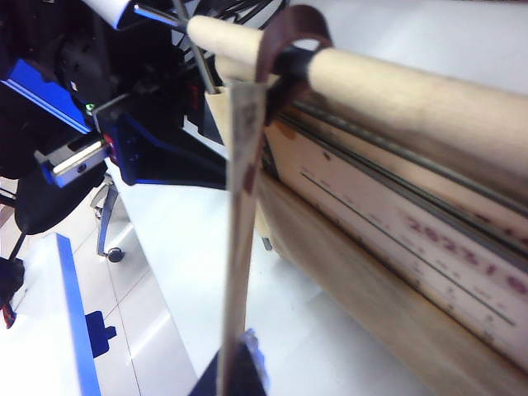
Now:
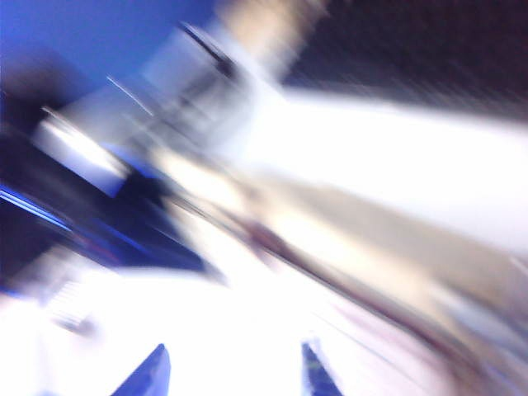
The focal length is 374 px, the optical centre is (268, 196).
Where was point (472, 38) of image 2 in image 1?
out of view
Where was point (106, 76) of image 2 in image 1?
out of view
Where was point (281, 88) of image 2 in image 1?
out of view
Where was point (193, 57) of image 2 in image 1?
out of view
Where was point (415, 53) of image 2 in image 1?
out of view
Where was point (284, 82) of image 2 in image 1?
out of view
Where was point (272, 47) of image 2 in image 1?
out of view
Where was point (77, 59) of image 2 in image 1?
out of view
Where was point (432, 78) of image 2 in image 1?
out of view
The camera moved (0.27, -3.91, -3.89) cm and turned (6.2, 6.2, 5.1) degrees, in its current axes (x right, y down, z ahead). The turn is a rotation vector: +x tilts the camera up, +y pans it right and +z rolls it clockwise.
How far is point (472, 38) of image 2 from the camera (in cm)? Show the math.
Same point in image 1: out of view, so can't triangulate
Depth by eye ≈ 27.5 cm
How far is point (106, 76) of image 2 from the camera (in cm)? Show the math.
Same point in image 1: out of view, so can't triangulate
Depth by eye ≈ 53.7 cm
